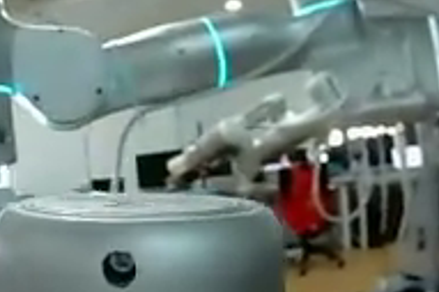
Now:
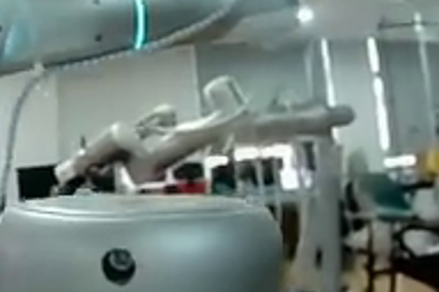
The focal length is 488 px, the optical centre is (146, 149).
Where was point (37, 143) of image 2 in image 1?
[154, 133]
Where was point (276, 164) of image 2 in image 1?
[387, 143]
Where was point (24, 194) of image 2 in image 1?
[142, 181]
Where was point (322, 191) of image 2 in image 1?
[425, 174]
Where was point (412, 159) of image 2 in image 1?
out of view
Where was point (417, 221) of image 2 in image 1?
out of view
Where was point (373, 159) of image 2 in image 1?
out of view
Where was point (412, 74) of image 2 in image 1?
out of view
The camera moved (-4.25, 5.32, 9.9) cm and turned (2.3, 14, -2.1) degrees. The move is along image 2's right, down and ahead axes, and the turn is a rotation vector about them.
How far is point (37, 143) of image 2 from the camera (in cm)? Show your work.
In image 1: (154, 133)
Lens distortion: small
Corrected for the turn = (154, 133) rotated by (-2.3, -14, 2.1) degrees = (33, 151)
Parallax in y = 151 - 143 = 8 px, too small to triangulate
Depth ~ 461.4 cm
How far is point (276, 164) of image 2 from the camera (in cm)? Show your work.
In image 1: (387, 143)
Lens distortion: too large to triangulate
Depth ~ 494.7 cm
